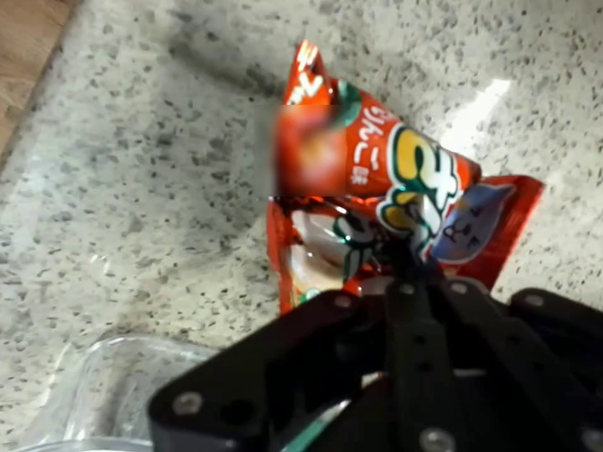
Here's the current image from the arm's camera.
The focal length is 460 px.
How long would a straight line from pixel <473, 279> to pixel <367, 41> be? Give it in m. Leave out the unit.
0.100
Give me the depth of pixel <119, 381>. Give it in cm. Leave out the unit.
22.5
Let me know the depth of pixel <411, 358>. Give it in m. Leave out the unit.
0.091
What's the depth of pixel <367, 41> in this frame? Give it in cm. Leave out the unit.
18.1
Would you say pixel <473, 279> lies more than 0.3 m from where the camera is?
nope
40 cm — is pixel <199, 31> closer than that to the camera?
yep
